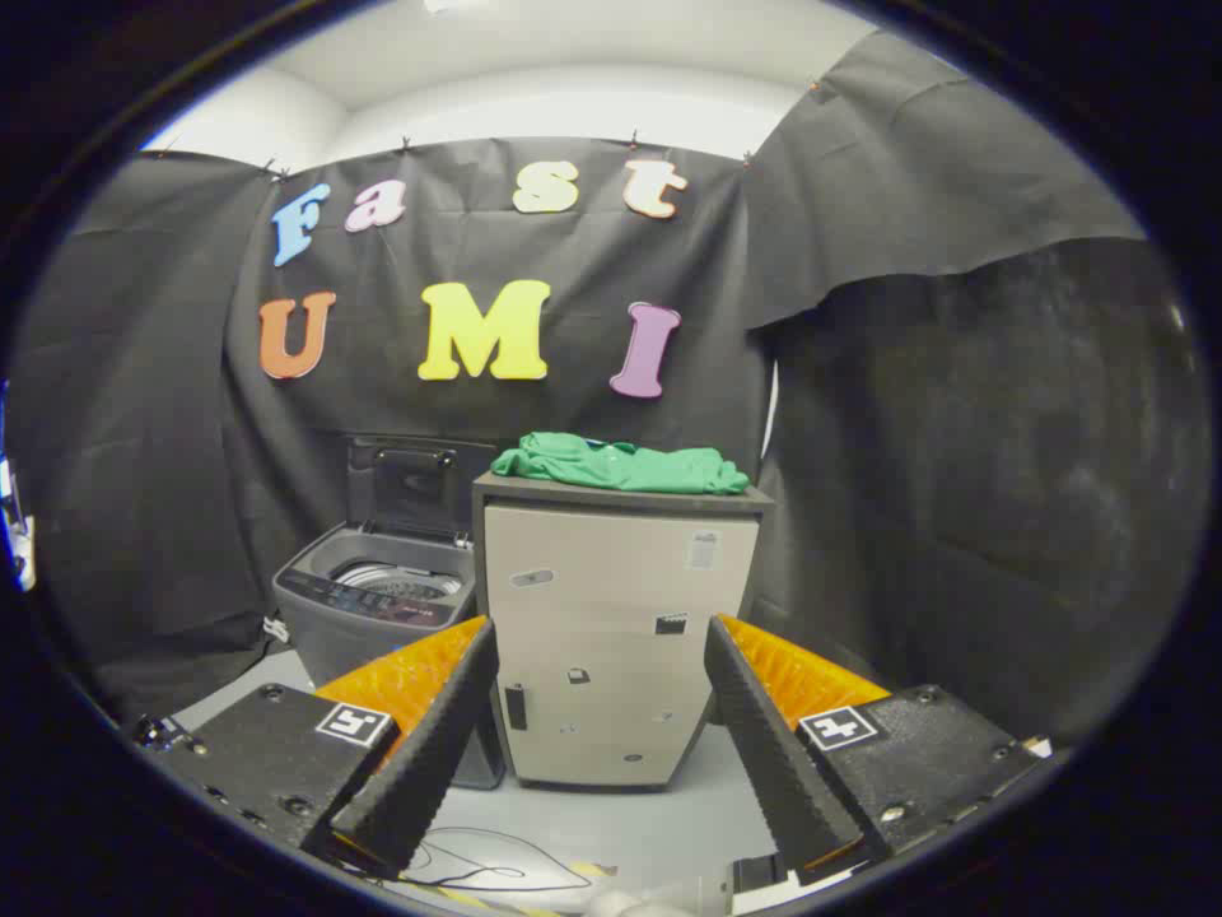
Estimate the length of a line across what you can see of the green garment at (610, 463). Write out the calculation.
Physical size ≈ 34.1 cm
Edge pixels: (502, 452), (749, 478)
Size in pixels = √((749 - 502)² + (478 - 452)²) = 248 px
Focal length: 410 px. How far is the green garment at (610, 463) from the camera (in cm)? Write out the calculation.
Distance = focal length · physical size / size in pixels = 410 · 34.1 / 248 = 56.4 cm
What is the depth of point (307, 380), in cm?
98.2
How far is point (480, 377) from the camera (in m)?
1.048
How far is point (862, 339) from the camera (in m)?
0.692
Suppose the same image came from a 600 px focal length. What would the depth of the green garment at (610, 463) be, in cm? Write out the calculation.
Distance = focal length · physical size / size in pixels = 600 · 34.1 / 248 = 82.5 cm
